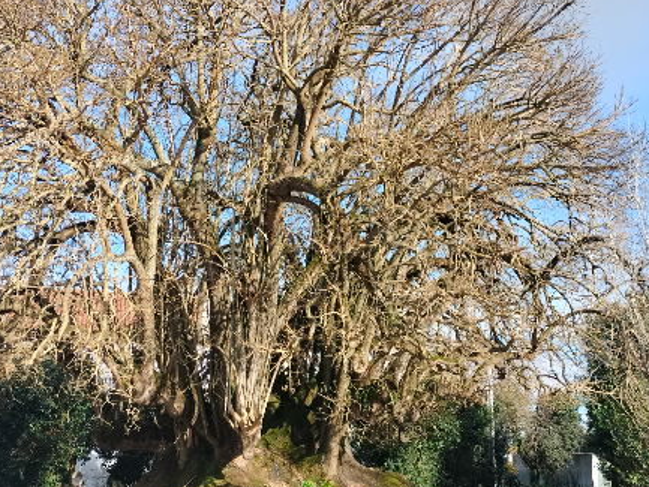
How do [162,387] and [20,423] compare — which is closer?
[162,387]

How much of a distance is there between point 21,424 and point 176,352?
7.41m

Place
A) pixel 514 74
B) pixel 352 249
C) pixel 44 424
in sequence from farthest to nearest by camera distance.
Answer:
1. pixel 44 424
2. pixel 514 74
3. pixel 352 249

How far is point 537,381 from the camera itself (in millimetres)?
14477

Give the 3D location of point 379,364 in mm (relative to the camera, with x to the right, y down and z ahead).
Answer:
(1054, 2305, 14554)

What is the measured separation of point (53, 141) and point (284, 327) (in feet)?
17.2

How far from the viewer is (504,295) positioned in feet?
44.1

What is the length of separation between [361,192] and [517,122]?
151 inches

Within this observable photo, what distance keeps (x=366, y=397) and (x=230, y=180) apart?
5187 mm

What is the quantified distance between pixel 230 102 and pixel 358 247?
4.70m

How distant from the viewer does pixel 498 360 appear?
1361 centimetres

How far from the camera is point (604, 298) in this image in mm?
13052

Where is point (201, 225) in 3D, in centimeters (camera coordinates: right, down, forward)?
(-228, -33, 1411)

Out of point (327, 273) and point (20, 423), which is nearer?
point (327, 273)

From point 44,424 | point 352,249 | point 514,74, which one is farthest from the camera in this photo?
point 44,424

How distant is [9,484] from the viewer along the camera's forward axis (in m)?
19.9

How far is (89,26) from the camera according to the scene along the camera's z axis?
1373 centimetres

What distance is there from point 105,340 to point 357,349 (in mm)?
4335

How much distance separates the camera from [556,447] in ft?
89.8

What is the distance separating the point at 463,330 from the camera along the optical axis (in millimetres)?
13985

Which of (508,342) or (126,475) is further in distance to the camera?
(126,475)

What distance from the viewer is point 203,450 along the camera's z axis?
15.3 m

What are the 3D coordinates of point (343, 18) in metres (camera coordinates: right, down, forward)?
(0.33, -3.79, 12.75)
